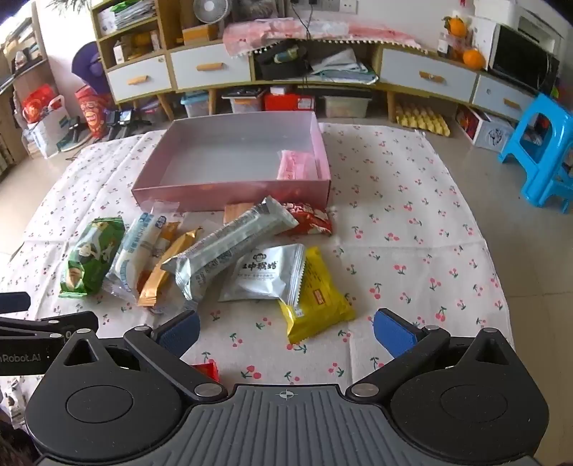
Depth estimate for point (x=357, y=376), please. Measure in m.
0.206 metres
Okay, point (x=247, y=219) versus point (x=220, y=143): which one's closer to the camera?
Point (x=247, y=219)
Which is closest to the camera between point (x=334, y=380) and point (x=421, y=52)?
Point (x=334, y=380)
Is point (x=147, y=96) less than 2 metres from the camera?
Yes
